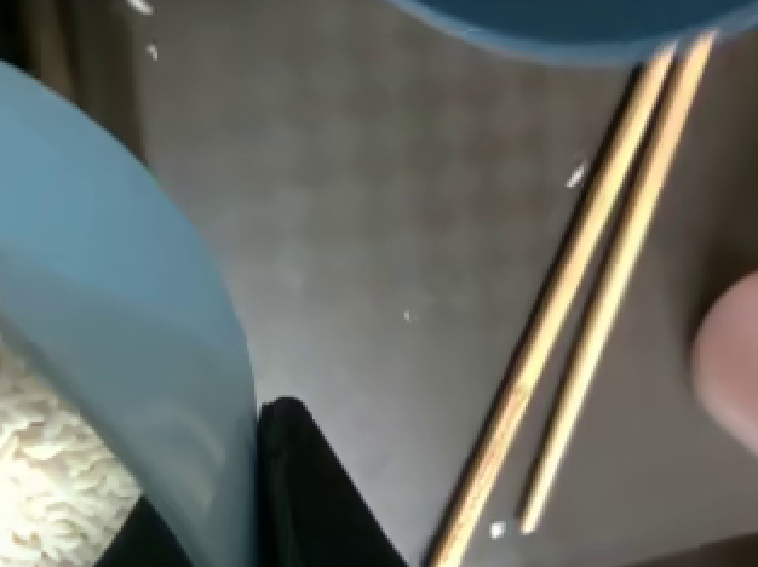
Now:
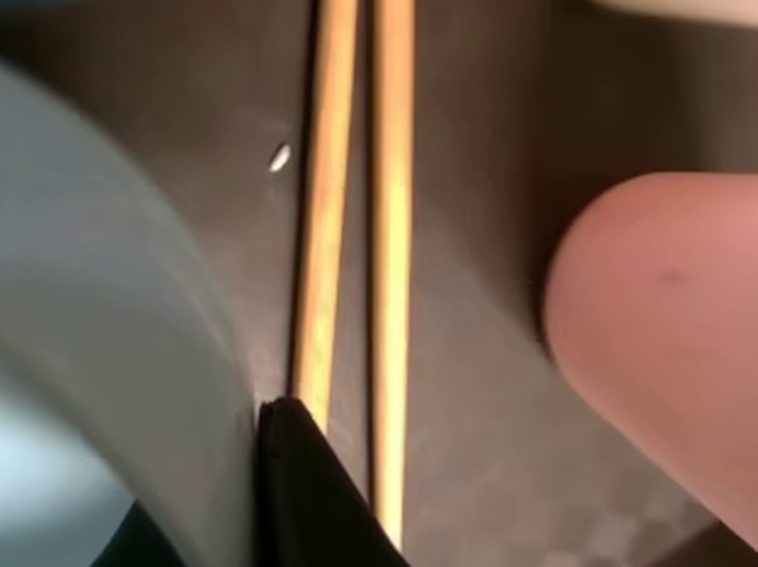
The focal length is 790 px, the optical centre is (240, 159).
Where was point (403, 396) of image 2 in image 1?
[593, 359]
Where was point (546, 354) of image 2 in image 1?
[686, 370]
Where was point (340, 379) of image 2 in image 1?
[558, 334]
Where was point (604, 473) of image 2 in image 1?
[694, 466]
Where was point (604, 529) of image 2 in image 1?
[681, 506]
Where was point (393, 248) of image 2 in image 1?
[622, 260]
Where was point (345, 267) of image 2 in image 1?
[586, 263]
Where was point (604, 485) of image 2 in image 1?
[691, 475]
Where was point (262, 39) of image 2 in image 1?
[591, 105]
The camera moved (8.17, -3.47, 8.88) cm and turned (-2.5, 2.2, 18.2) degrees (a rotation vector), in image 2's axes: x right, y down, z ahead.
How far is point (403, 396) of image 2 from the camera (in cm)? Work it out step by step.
Same point in image 1: (593, 359)
Lens distortion: small
With the camera's turn undone = (593, 359) rotated by (2.5, -2.2, -18.2) degrees = (593, 208)
Parallax in x = 593 - 403 = 190 px
Pixels from centre = 593 - 240 = 353 px
Depth = (focal length × move right - pixels from centre × move ahead) / parallax = (790 × 8.17 - 353 × 8.88) / 190 = (6454.3 - 3134.64) / 190 = 3319.66 / 190 = 17.5 cm
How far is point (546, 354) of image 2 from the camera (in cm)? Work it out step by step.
Same point in image 1: (686, 370)
Lens distortion: small
With the camera's turn undone = (686, 370) rotated by (2.5, -2.2, -18.2) degrees = (681, 190)
Parallax in y = 190 - 354 = -164 px
Pixels from centre = 190 - 159 = 31 px
Depth = (focal length × move down - pixels from centre × move ahead) / parallax = (790 × (-3.47) - 31 × 8.88) / (-164) = (-2741.3 - 275.28) / (-164) = -3016.58 / (-164) = 18.4 cm
